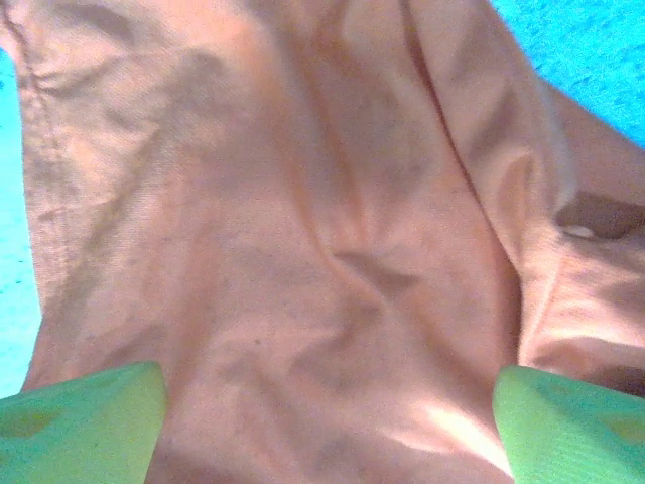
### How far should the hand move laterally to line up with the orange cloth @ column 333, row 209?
right by 2 millimetres

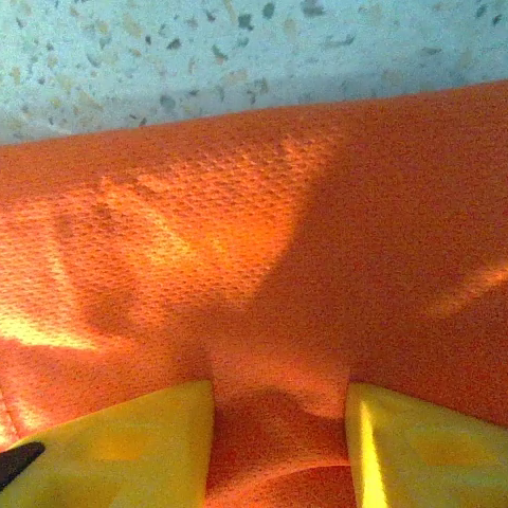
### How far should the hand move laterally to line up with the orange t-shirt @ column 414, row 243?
right by 24 millimetres

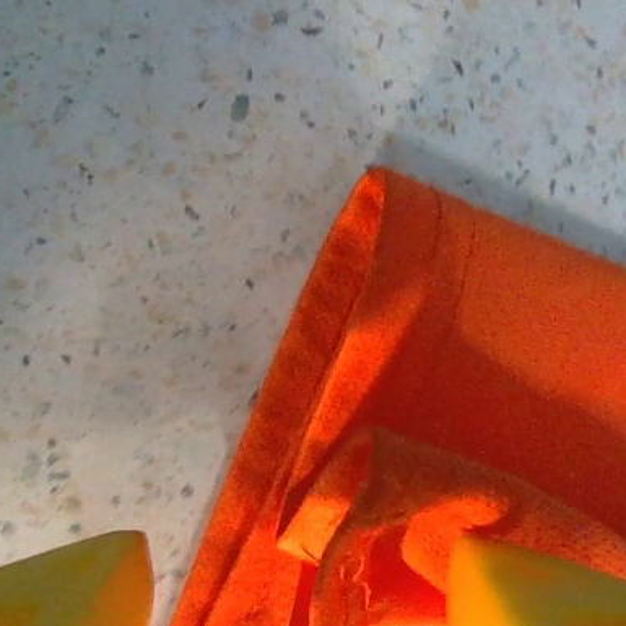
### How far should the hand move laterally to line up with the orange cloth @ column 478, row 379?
right by 34 millimetres

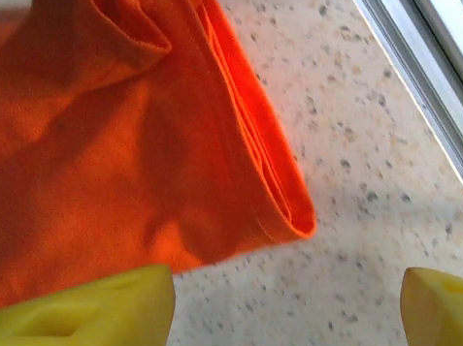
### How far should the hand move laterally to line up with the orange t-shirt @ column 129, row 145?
left by 69 millimetres

